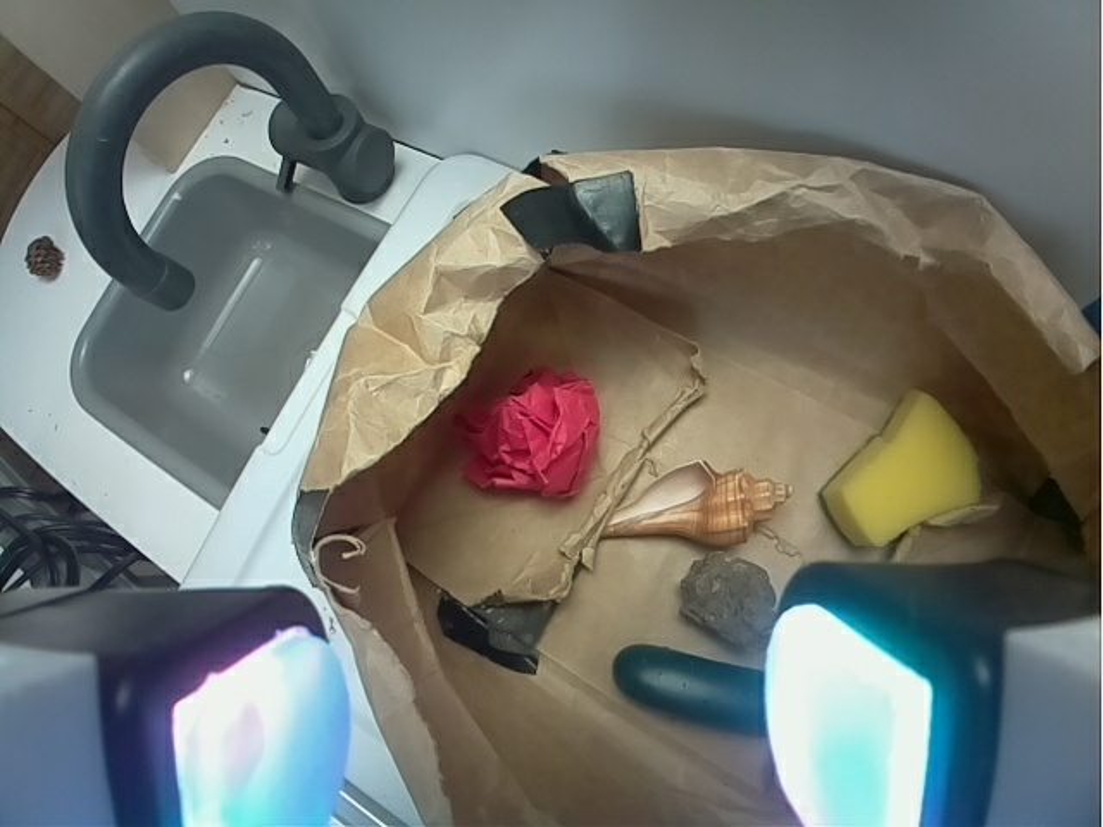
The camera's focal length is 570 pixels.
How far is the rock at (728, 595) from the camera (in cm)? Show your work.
Actual size ≈ 3.0 cm
Endpoints: (715, 636), (741, 558)
Apparent size = √((741 − 715)² + (636 − 558)²) = 82 px
Distance from the camera = focal length × actual size / apparent size = 570 × 3.0 / 82 = 20.9 cm
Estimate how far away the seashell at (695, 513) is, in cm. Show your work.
Actual size ≈ 3.1 cm
Endpoints: (693, 542), (700, 463)
Apparent size = √((700 − 693)² + (542 − 463)²) = 79 px
Distance from the camera = focal length × actual size / apparent size = 570 × 3.1 / 79 = 22.4 cm
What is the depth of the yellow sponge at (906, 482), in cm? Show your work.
Actual size ≈ 5.7 cm
Endpoints: (851, 538), (959, 430)
Apparent size = √((959 − 851)² + (538 − 430)²) = 153 px
Distance from the camera = focal length × actual size / apparent size = 570 × 5.7 / 153 = 21.2 cm
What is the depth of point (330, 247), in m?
0.363
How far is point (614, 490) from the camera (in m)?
0.238
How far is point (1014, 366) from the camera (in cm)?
17.0
